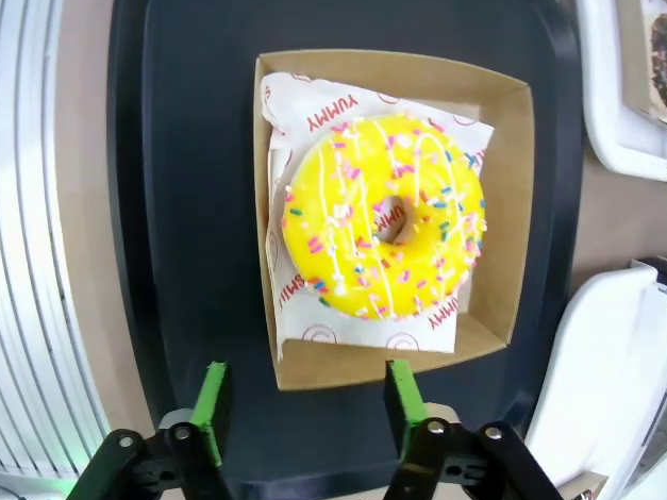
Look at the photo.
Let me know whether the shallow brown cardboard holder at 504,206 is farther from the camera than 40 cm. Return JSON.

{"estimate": false}

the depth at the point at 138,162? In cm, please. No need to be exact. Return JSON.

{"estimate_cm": 16}

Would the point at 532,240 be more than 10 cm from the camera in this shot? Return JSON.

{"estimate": true}

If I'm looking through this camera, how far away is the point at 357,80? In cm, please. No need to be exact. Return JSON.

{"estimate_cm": 16}

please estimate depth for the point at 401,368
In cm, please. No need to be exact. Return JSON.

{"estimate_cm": 13}

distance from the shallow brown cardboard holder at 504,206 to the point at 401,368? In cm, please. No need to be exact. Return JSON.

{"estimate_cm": 11}

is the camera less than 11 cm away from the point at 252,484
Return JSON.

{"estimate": false}

